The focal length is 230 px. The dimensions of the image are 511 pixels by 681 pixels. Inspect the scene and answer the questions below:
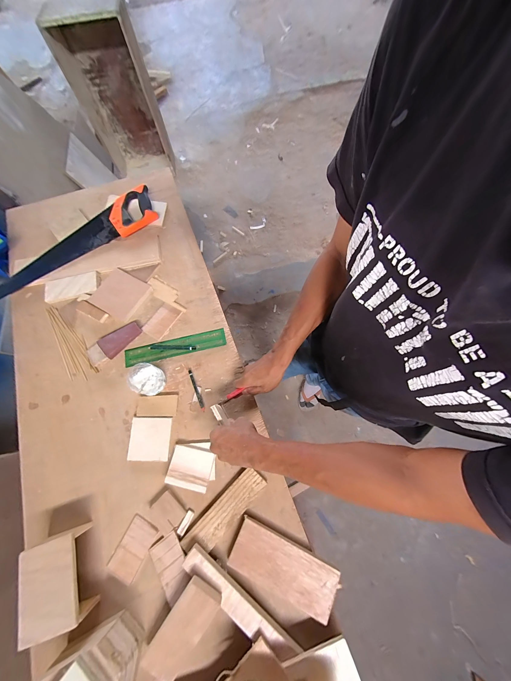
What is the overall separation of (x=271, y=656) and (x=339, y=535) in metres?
0.86

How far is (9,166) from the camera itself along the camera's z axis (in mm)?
949

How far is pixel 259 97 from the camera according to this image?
1986 millimetres

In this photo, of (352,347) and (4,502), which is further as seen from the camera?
(4,502)

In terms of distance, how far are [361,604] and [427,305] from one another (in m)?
1.34

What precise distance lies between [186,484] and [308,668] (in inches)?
13.44

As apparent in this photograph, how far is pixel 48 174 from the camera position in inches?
44.48

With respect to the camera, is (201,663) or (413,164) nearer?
(413,164)

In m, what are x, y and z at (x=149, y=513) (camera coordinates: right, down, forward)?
(-0.214, 0.350, 0.473)

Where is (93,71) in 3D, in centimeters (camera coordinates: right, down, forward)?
(-94.8, -157.9, 137.3)

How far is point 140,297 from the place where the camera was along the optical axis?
2.027ft

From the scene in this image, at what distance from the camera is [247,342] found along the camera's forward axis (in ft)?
4.70

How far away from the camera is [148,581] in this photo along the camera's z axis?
0.44 meters

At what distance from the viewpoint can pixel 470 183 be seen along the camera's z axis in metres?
0.16

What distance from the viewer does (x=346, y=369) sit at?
41.4 centimetres

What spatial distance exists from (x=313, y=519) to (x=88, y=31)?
2.66 metres

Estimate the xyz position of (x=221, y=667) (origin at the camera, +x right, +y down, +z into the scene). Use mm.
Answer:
(-58, 551, 394)

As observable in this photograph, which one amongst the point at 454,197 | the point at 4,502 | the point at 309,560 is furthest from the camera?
the point at 4,502

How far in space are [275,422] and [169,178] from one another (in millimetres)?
1162

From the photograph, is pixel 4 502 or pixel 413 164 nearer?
pixel 413 164

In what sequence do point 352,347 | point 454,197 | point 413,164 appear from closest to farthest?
point 454,197 → point 413,164 → point 352,347

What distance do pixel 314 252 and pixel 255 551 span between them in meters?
1.54

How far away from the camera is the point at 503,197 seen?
143 mm
